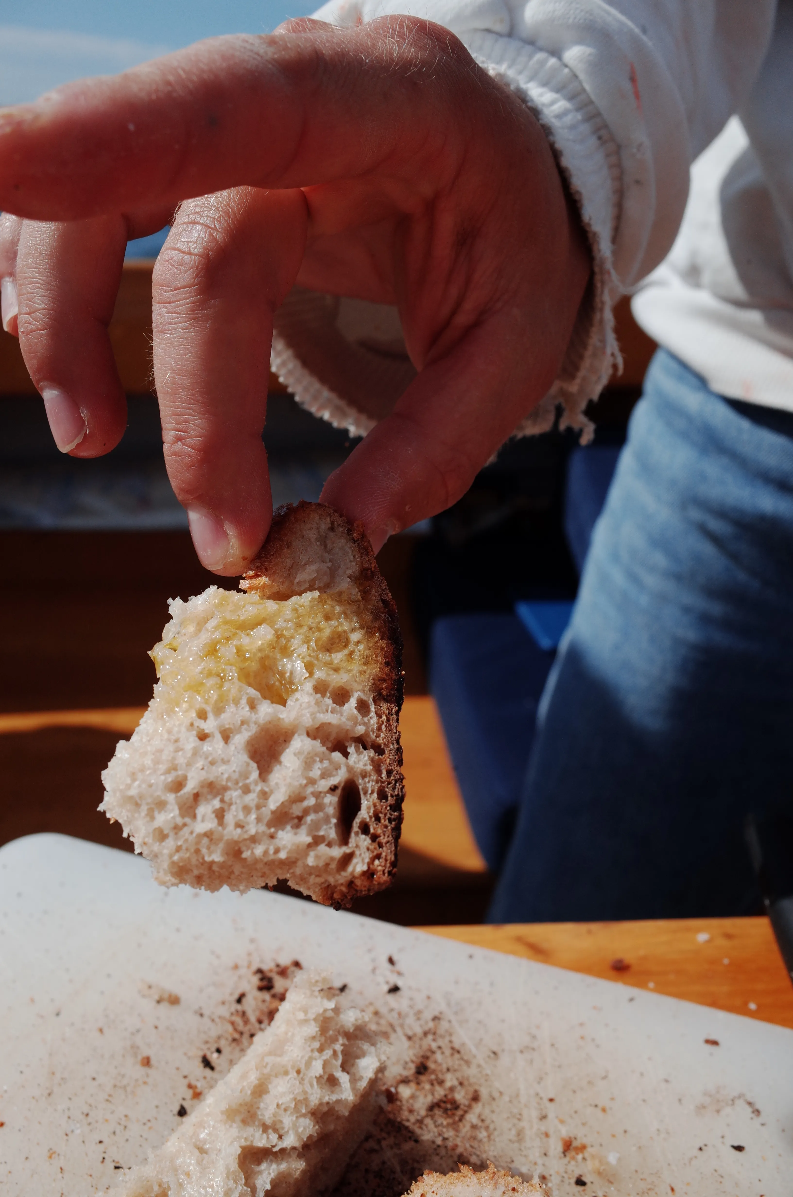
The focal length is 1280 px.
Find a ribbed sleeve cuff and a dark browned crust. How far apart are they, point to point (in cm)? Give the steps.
Ribbed sleeve cuff: at (594, 207), depth: about 30.4 cm
Dark browned crust: at (387, 669), depth: about 27.2 cm
Difference in the image plane: about 11.8 cm
Depth difference = 30.4 - 27.2 = 3.2 cm
Straight-line distance = sqrt(difference in the image plane^2 + depth difference^2) = sqrt(11.8^2 + 3.2^2) = 12.2 cm
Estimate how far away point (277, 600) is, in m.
0.278
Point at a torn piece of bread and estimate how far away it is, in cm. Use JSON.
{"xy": [272, 725], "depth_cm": 26.1}
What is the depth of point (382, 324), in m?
0.355
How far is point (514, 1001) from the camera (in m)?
0.324
